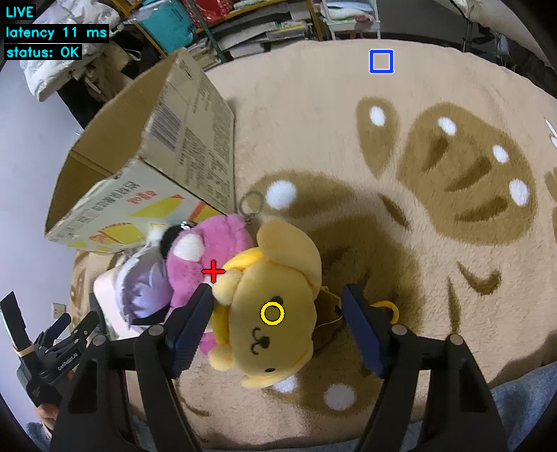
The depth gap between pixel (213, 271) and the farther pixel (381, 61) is seven centimetres.
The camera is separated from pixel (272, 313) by eleven centimetres.
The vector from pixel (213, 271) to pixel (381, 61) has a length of thirty-three centimetres.
